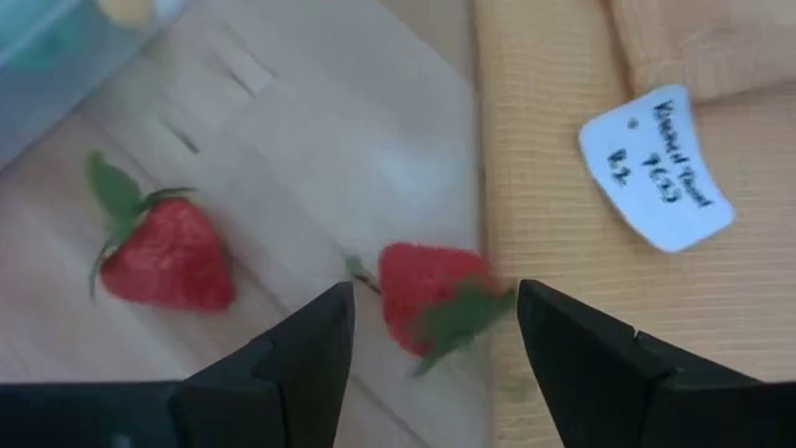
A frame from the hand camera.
Determine the length of the white tag @ (639, 142). (in cm) Tell me briefly.
4.8 cm end to end.
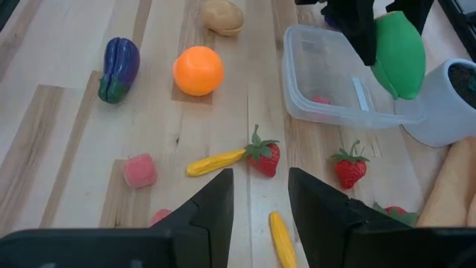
Determine the length of the purple eggplant @ (123, 56). (in cm) Tell me briefly.
6.9 cm end to end.
